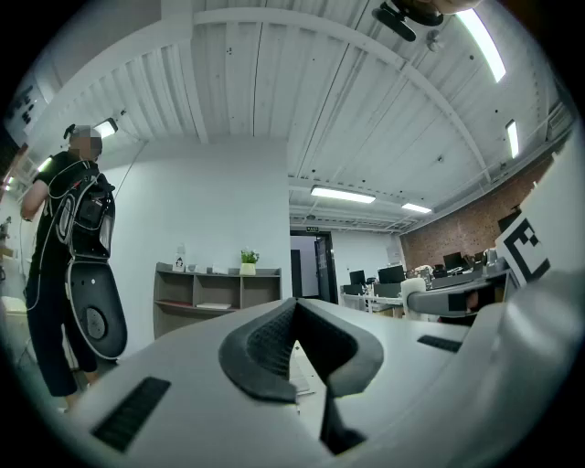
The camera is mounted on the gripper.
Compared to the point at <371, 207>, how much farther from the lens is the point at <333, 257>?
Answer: It's 0.71m farther away.
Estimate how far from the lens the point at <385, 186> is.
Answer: It's roughly 2.50m from the lens.
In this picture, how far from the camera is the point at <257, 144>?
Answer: About 1.43m from the camera.
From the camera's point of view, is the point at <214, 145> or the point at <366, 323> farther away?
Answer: The more distant is the point at <214, 145>.
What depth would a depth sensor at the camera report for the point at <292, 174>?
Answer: 2.20m or so.
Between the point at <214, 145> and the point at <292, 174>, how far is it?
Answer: Roughly 1.28m in a straight line.
